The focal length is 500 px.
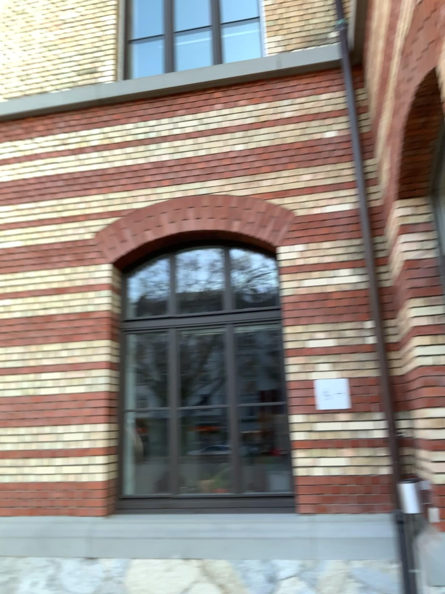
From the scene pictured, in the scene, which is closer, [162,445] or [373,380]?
[373,380]

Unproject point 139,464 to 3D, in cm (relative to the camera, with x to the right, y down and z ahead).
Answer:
(-77, 161, 461)

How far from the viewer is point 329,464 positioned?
411cm

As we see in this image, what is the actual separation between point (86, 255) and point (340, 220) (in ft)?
8.27

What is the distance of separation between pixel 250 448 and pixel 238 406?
389 millimetres

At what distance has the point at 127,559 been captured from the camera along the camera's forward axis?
415 cm

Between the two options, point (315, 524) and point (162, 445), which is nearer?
point (315, 524)

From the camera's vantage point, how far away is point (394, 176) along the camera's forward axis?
3.55 metres

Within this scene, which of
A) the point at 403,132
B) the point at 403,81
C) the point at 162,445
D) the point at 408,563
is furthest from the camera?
the point at 162,445

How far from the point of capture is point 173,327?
4918 mm

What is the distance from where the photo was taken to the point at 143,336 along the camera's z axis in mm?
4941

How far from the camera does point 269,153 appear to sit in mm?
4965

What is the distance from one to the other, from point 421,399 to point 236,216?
239 centimetres

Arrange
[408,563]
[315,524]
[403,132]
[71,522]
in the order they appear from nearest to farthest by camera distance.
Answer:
[403,132] → [408,563] → [315,524] → [71,522]

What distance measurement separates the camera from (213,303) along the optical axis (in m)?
4.99

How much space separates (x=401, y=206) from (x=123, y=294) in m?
2.70

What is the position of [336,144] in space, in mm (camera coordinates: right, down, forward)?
(1103, -1412, 4770)

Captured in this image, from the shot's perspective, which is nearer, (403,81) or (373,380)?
(403,81)

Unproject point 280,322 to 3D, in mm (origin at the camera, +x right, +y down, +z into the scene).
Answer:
(547, 296, 4602)

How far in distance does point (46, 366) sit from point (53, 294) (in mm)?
706

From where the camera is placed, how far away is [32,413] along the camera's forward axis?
4633mm

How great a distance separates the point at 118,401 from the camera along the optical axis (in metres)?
4.62

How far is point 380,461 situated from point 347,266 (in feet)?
5.49
